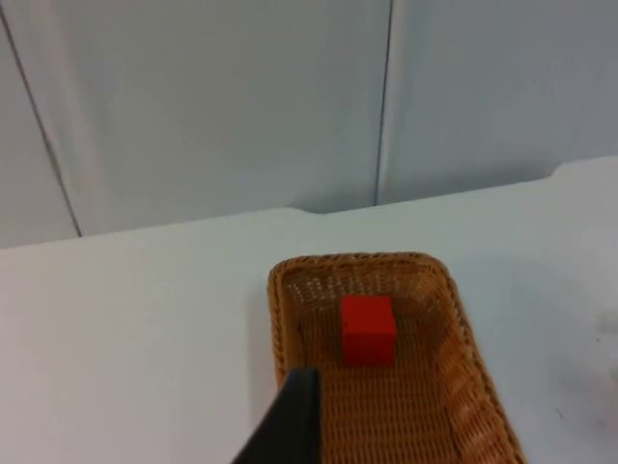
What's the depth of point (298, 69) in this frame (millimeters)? 670
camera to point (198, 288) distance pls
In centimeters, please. 68.5
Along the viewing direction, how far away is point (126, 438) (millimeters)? 540
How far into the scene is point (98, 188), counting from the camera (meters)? 0.709
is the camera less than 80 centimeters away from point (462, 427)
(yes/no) Yes
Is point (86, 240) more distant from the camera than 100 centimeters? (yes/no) No
